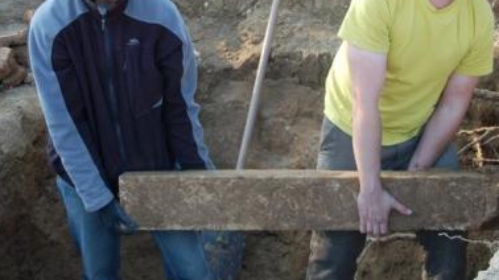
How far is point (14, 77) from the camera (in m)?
4.902
